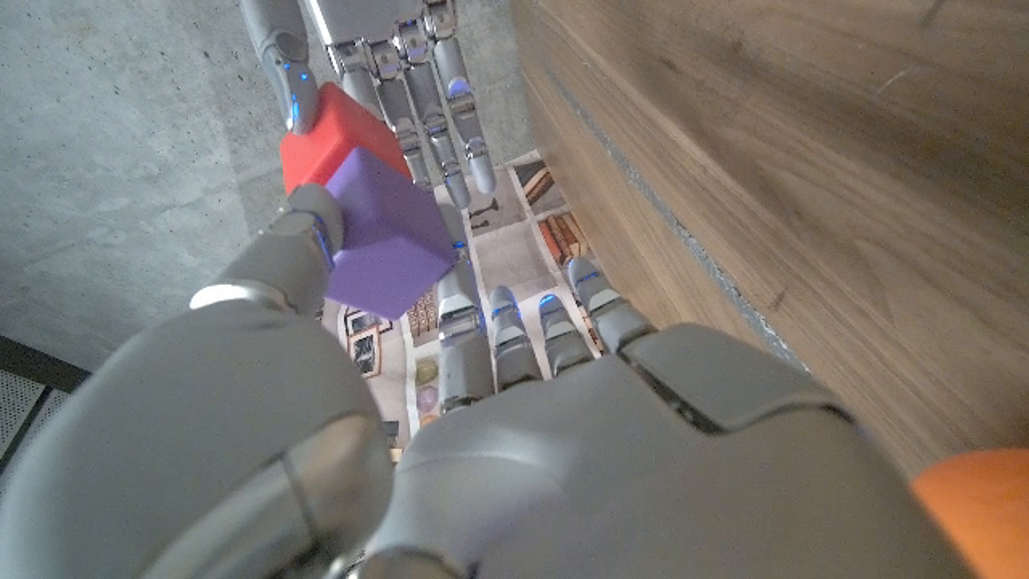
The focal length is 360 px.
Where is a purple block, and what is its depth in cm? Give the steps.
Position in the image: (394, 258)
Edge pixels: (338, 300), (415, 185)
Size in the image = sqrt((415 - 338)^2 + (300 - 185)^2) = 138 px
Real size ≈ 5.2 cm
Depth = focal length * real size / size in the image = 360 * 5.2 / 138 = 13.6 cm
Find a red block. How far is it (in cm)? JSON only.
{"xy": [348, 129], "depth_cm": 14.9}
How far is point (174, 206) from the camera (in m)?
0.862
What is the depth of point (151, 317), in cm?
107.6
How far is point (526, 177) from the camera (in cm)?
90.7
